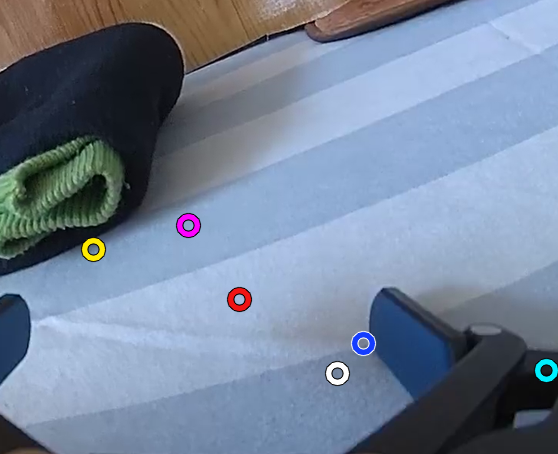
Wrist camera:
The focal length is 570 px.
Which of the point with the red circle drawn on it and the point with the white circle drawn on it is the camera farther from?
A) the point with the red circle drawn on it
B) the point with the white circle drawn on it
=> A) the point with the red circle drawn on it
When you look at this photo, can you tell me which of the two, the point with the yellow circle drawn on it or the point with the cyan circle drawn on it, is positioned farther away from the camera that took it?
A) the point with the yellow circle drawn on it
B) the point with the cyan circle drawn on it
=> A) the point with the yellow circle drawn on it
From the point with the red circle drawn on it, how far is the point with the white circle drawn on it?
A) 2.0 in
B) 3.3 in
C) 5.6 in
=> A) 2.0 in
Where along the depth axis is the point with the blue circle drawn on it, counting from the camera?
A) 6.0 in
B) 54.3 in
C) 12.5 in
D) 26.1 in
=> A) 6.0 in
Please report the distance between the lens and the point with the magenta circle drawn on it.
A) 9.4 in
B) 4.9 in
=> A) 9.4 in
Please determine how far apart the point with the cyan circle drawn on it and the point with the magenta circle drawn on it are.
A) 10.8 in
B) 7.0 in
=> B) 7.0 in
